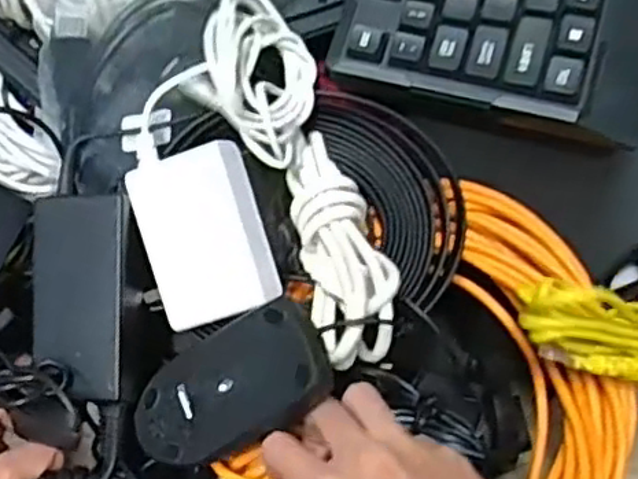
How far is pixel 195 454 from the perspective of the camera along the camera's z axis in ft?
1.284

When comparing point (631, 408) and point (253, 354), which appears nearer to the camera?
point (253, 354)

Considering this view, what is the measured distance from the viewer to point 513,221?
1.637 feet

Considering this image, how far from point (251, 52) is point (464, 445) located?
0.738ft

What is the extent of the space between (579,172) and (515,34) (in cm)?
10.8

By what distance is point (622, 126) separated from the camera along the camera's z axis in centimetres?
42.2

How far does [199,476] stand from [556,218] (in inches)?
10.35

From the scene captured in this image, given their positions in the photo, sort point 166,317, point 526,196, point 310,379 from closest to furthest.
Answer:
point 310,379 → point 166,317 → point 526,196

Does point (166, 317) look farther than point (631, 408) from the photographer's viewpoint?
No

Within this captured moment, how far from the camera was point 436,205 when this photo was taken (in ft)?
1.549

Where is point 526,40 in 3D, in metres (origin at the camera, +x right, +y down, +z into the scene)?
(0.101, -0.098, 0.424)

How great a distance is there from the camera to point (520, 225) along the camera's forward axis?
0.498 m

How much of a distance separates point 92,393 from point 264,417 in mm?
86

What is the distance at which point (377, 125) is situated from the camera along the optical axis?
482 mm

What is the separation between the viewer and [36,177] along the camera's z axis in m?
0.461

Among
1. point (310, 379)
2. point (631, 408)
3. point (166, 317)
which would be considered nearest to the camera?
point (310, 379)

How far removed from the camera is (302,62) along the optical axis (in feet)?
1.409

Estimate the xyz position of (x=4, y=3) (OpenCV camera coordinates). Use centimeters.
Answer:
(-16.7, -12.5, 41.7)

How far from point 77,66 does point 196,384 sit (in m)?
0.173

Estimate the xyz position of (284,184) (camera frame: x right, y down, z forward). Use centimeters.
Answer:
(-2.0, -2.9, 44.3)

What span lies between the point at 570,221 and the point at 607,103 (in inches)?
3.86

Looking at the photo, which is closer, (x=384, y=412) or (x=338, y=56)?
(x=384, y=412)

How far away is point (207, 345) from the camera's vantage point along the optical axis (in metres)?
0.397
